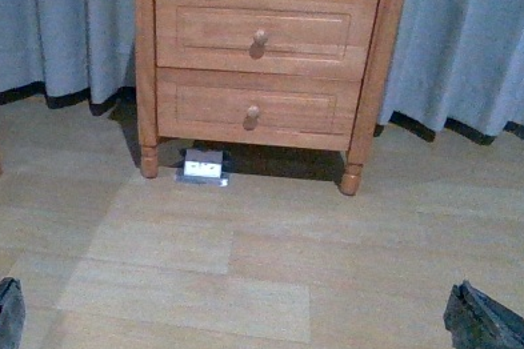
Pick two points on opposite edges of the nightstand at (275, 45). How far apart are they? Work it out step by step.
Actual span ≈ 44.3 cm
Edges: (136, 33), (390, 56)
Span in pixels = √((390 − 136)² + (56 − 33)²) = 255 px
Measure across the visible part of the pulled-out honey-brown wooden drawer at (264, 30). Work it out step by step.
Actual span ≈ 36.9 cm
Edges: (156, 23), (369, 38)
Span in pixels = √((369 − 156)² + (38 − 23)²) = 214 px
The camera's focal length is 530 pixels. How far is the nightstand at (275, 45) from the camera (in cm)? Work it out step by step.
Distance = focal length × actual span / span in pixels = 530 × 44.3 / 255 = 92.1 cm
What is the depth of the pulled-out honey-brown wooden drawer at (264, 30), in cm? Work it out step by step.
Distance = focal length × actual span / span in pixels = 530 × 36.9 / 214 = 91.4 cm
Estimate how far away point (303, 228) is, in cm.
100.1
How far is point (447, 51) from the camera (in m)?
1.165
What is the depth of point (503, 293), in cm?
85.0
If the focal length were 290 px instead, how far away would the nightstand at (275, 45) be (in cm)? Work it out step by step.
Distance = focal length × actual span / span in pixels = 290 × 44.3 / 255 = 50.4 cm
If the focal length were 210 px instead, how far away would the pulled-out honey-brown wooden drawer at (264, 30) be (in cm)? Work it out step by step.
Distance = focal length × actual span / span in pixels = 210 × 36.9 / 214 = 36.2 cm
